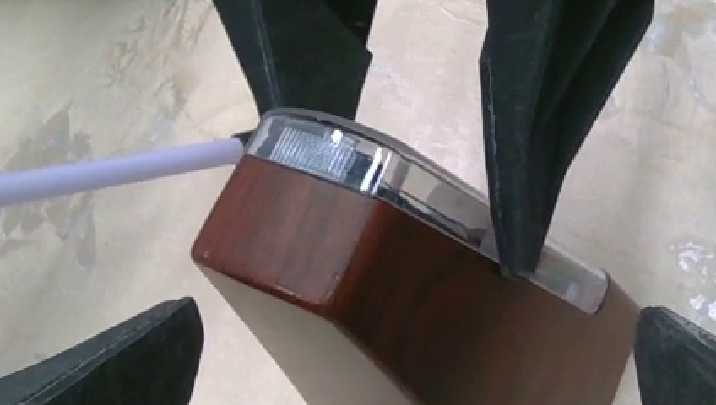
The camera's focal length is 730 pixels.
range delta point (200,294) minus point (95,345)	26.7 cm
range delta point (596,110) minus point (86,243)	-25.5 cm
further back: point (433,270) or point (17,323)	point (17,323)
